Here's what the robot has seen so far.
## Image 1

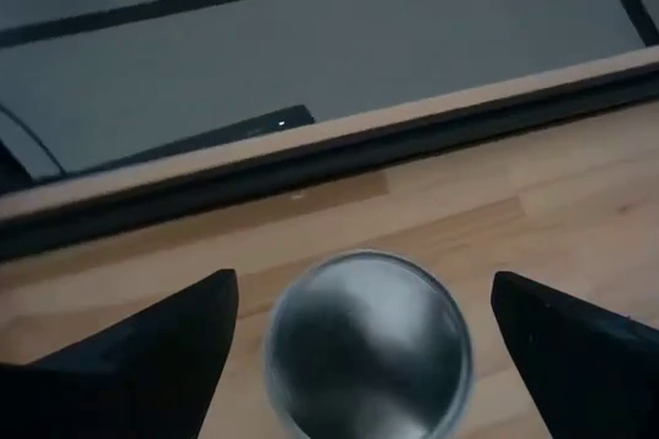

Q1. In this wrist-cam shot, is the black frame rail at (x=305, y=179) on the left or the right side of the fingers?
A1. Hmm, left.

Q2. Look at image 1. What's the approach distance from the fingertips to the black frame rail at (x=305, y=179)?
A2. 13.7 centimetres.

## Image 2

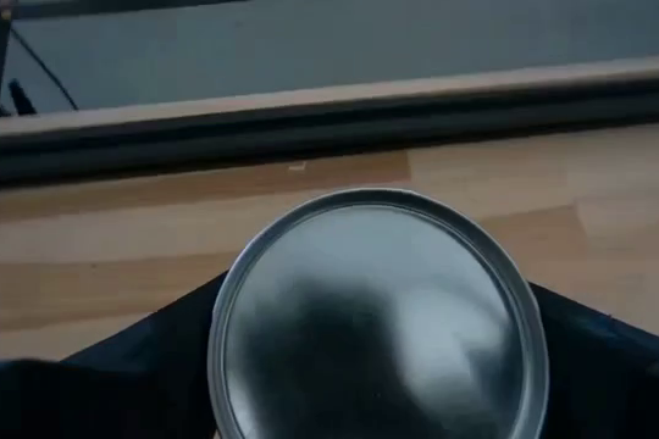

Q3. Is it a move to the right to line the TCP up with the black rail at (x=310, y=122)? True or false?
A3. false

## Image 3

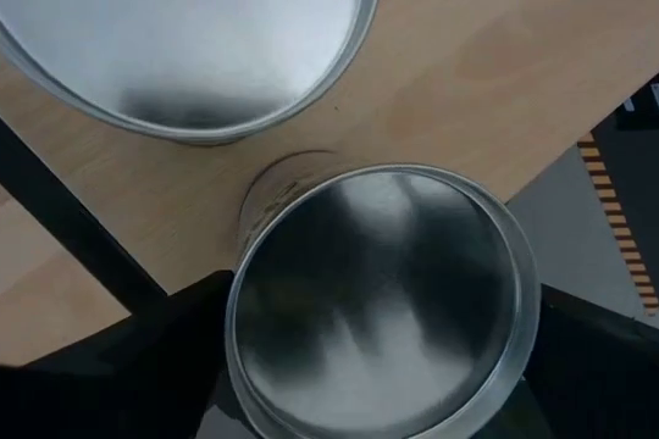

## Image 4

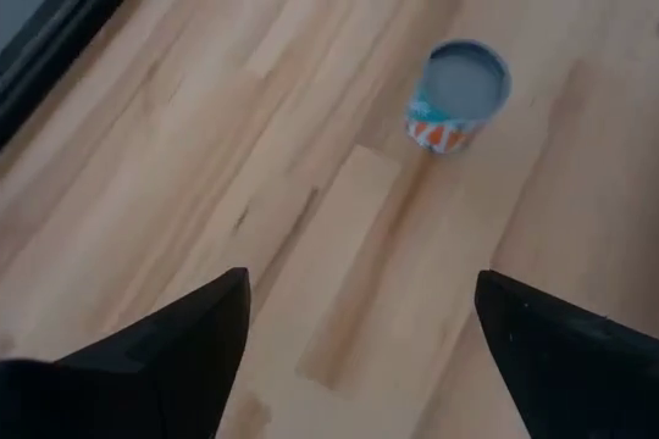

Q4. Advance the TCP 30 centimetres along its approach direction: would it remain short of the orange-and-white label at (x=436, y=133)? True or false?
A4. false

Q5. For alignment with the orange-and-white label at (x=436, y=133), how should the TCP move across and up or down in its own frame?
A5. Move the gripper 6.5 centimetres right and 1.8 centimetres up.

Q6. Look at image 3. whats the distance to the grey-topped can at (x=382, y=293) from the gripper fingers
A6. The fingertips are 1.1 centimetres from the grey-topped can at (x=382, y=293).

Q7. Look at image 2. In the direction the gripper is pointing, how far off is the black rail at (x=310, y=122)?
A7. 10.1 centimetres in the pointing direction.

